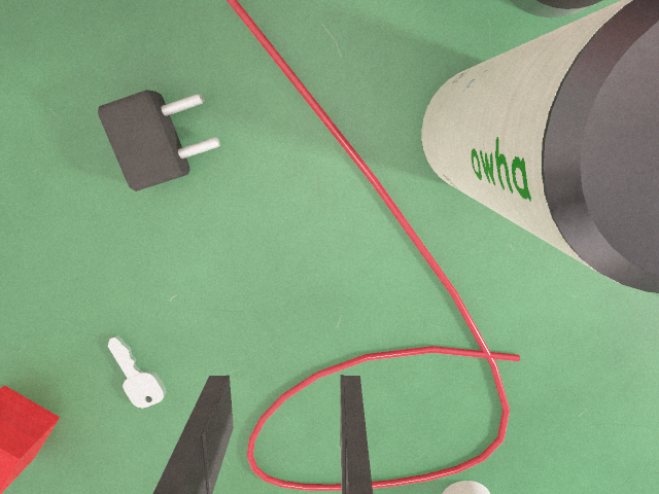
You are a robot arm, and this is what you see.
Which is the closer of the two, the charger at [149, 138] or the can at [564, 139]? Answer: The can
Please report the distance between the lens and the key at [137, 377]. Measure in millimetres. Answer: About 234mm
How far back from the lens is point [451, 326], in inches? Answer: About 8.8in
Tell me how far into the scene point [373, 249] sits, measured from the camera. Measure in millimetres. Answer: About 215mm
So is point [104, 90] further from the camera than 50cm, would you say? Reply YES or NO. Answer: NO
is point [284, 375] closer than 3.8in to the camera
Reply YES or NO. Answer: NO
